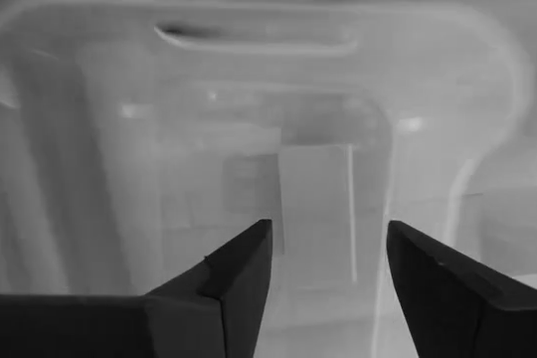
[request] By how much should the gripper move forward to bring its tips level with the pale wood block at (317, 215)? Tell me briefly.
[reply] 0.040m from the fingertips.
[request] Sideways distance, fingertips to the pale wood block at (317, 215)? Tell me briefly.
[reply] My estimate is 0.002m to the left.
